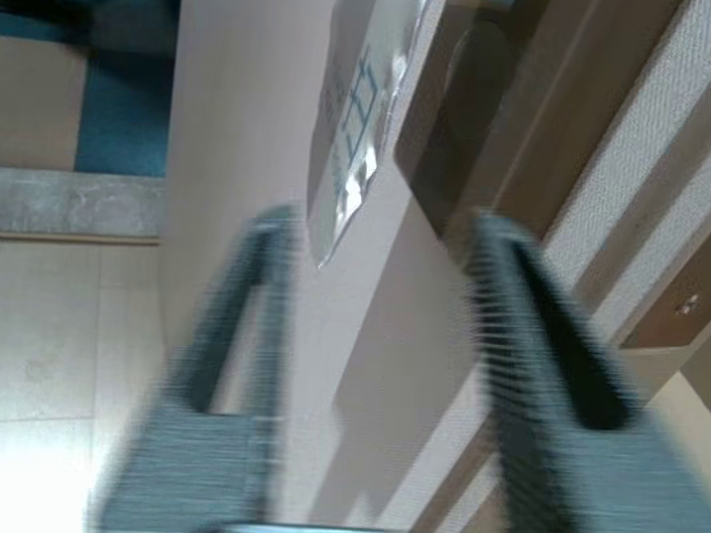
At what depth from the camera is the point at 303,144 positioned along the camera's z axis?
0.407 metres

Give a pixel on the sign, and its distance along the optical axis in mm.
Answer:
(371, 98), 156 mm

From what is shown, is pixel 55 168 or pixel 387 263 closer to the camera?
pixel 387 263

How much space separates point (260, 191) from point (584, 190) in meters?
0.360

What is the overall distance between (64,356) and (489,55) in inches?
43.72

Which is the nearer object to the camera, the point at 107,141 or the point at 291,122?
the point at 291,122

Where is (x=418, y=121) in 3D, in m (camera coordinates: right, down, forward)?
(0.022, -0.052, 0.232)

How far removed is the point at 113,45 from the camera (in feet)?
6.644

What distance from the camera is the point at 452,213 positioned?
21.1cm

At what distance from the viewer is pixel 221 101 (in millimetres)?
678

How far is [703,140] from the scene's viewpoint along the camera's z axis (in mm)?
155

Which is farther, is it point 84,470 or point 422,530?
point 84,470

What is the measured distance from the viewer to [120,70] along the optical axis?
6.299ft

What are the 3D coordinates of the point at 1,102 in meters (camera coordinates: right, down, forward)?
(-0.961, -0.444, 1.671)

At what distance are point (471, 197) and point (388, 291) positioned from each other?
0.302 feet

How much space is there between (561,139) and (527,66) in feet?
0.073

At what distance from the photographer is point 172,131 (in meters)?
1.104

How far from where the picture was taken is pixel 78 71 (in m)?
1.860
